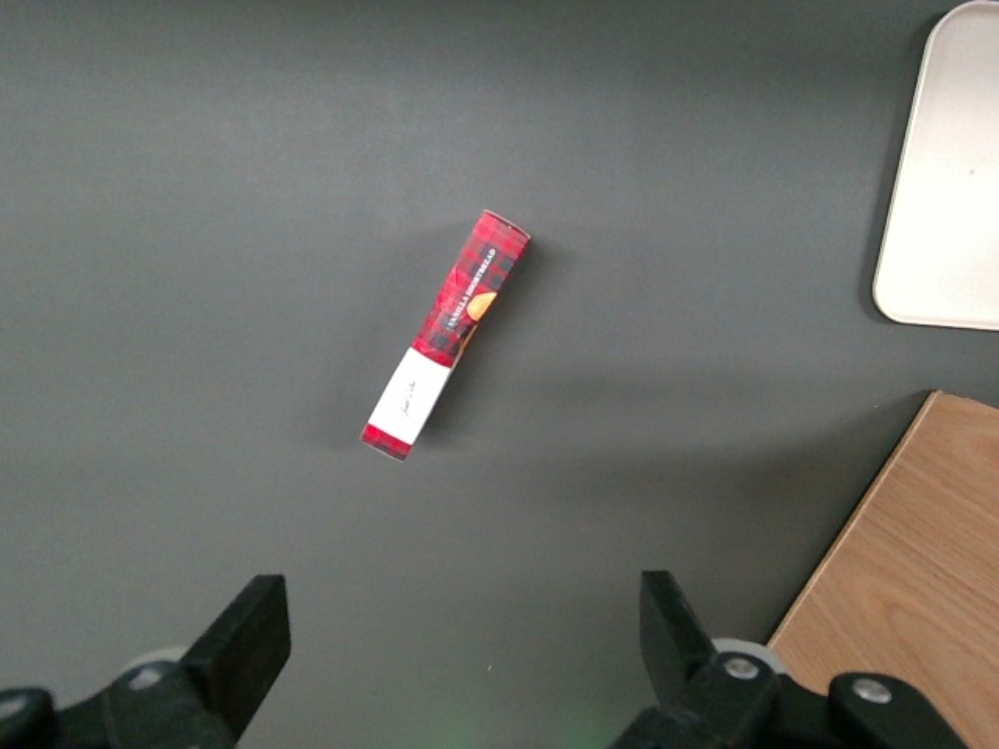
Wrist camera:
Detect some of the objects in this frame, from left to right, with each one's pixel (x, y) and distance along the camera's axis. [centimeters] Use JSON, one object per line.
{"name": "red and white box", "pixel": [495, 244], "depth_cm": 44.5}
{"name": "wooden board", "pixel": [909, 587], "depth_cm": 50.0}
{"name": "white tray", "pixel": [938, 264], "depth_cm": 53.1}

